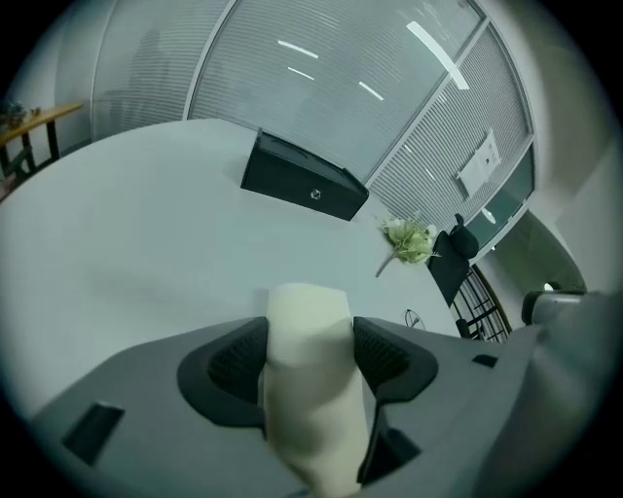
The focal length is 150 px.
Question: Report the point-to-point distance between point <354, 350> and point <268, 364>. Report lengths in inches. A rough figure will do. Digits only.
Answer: 2

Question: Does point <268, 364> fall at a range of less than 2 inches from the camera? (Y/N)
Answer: N.

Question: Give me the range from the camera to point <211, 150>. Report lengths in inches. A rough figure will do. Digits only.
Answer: 10

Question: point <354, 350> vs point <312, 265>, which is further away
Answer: point <312, 265>

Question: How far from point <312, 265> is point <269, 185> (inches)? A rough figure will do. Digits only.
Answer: 6

